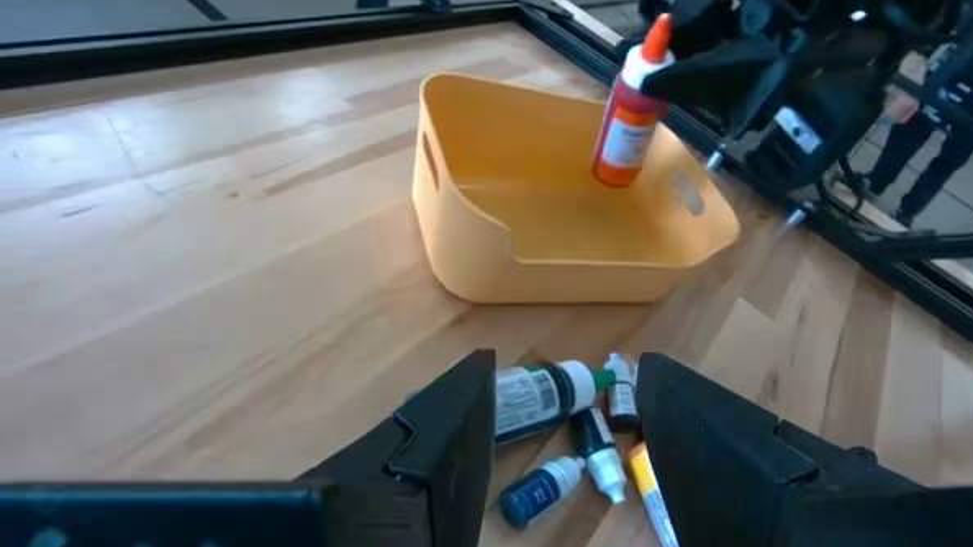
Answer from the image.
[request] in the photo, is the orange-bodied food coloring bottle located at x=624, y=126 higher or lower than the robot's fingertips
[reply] higher
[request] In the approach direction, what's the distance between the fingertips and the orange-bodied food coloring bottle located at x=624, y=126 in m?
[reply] approximately 0.252 meters
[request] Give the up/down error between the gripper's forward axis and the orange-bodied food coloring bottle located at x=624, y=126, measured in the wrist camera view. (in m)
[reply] 0.036 meters up
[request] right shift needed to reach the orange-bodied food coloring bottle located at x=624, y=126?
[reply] yep
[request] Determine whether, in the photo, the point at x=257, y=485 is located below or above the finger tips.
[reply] below
